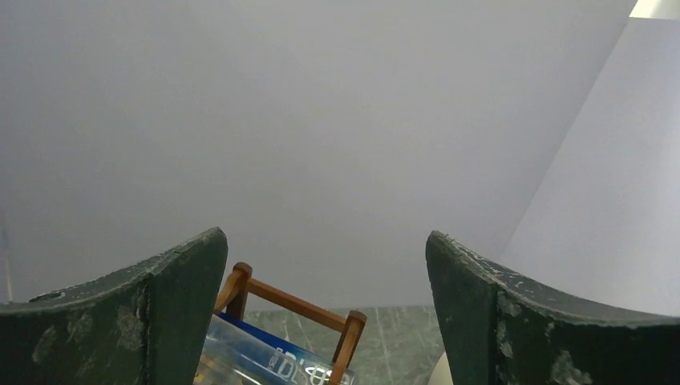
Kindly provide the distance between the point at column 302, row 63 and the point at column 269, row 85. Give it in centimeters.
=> 7.4 centimeters
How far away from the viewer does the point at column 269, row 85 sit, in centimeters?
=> 64.0 centimeters
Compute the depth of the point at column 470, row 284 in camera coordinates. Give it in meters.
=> 0.098 meters
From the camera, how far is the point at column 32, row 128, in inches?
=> 22.0 inches
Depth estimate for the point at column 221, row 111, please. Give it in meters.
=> 0.635 meters
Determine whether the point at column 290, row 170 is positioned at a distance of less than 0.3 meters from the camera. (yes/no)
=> no
